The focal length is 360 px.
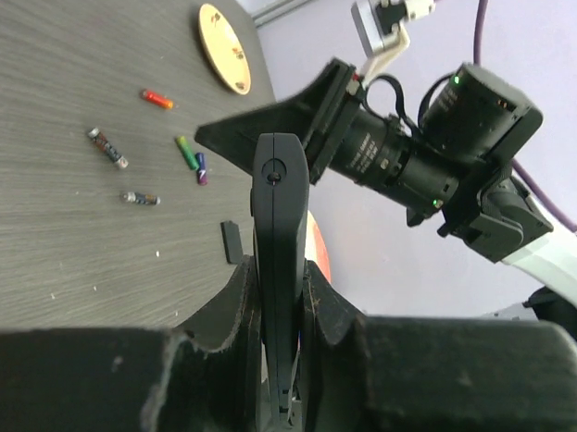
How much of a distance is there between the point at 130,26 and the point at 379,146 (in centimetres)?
32.9

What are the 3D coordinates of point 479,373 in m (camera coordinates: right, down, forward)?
(0.017, 0.014, 0.032)

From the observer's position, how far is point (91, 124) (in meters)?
0.322

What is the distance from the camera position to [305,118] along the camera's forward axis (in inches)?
10.34

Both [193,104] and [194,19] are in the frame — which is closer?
[193,104]

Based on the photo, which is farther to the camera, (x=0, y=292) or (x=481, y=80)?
(x=481, y=80)

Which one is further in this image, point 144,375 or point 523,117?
point 523,117

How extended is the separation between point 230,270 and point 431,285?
52.3 cm

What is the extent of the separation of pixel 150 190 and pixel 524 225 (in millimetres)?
349

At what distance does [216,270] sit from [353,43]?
0.652 m

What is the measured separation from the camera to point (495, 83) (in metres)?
0.250

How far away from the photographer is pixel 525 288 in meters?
0.742

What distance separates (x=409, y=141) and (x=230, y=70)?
1.460 ft

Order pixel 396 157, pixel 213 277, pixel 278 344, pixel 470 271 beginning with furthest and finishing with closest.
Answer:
pixel 470 271 > pixel 213 277 > pixel 396 157 > pixel 278 344

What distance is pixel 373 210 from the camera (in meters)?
0.834

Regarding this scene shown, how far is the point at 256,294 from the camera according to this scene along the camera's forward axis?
0.100m

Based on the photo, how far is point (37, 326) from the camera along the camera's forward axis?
235 millimetres

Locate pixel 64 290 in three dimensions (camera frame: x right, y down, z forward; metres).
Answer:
(-0.161, 0.053, 0.258)

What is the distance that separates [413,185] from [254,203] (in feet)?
0.771

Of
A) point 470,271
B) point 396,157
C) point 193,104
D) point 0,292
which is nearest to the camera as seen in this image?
point 0,292

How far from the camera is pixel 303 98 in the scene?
25.5 cm

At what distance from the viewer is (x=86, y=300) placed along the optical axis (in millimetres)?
272

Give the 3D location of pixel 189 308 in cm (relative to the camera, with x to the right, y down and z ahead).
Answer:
(-10.3, 9.6, 37.6)
